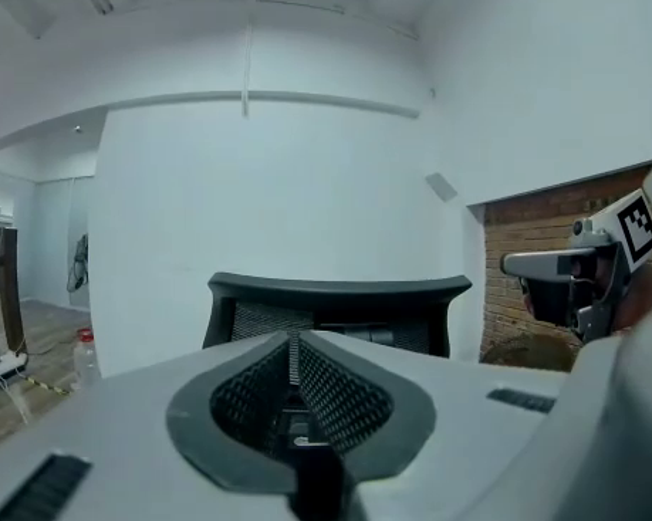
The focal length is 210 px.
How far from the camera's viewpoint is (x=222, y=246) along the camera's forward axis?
3.698 ft

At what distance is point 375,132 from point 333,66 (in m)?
0.59

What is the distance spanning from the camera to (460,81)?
3.684 feet

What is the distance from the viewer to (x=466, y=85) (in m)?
1.10

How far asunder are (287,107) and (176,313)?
147.6 centimetres

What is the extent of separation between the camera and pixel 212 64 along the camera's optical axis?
37.31 inches

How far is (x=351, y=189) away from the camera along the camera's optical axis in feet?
4.25

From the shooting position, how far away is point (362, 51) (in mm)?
1209

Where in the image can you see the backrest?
[337,287]

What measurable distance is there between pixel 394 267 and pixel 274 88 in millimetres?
1404

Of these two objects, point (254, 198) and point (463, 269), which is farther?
point (463, 269)

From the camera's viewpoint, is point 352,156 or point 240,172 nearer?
point 240,172

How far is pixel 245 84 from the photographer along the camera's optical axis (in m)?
1.02

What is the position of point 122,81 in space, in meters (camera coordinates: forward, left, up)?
(0.771, 1.410, 1.247)

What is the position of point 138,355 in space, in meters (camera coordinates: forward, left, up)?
(1.035, 1.163, -0.671)

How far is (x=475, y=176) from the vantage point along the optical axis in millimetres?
1246

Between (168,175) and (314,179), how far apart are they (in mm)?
907
